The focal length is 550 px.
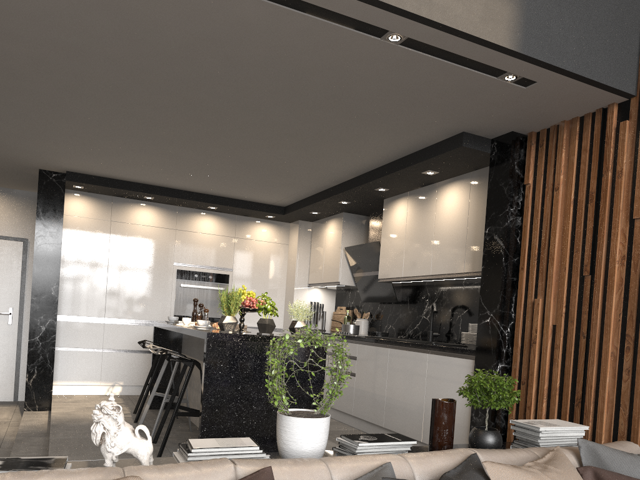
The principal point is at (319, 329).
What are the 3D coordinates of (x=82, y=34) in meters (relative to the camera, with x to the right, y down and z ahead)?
(-1.21, -1.50, 2.77)

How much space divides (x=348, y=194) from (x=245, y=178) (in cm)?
104

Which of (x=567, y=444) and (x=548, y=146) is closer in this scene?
(x=567, y=444)

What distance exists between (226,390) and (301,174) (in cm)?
240

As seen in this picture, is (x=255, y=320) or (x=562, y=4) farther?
(x=255, y=320)

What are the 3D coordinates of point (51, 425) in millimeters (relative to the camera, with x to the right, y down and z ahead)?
(-2266, 812, 4617)

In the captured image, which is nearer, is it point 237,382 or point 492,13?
point 492,13

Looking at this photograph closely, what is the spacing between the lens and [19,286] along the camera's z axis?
685 cm

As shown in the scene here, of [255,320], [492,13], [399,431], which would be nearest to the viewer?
[492,13]

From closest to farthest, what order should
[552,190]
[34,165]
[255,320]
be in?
[552,190], [34,165], [255,320]

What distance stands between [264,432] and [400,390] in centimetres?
141

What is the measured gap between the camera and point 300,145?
4304 millimetres

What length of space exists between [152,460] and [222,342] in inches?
71.2

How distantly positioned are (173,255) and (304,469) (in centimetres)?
530

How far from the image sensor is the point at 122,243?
6366mm

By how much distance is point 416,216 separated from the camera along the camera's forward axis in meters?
4.98

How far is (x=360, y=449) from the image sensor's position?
2214 millimetres

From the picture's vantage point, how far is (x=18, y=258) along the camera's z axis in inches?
269

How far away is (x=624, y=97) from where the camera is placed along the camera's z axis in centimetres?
306

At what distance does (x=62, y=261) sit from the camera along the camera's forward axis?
6.10 metres

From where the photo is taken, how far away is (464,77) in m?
2.95

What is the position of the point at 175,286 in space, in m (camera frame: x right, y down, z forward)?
(-1.75, -0.52, 6.64)

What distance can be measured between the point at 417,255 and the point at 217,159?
6.52 feet
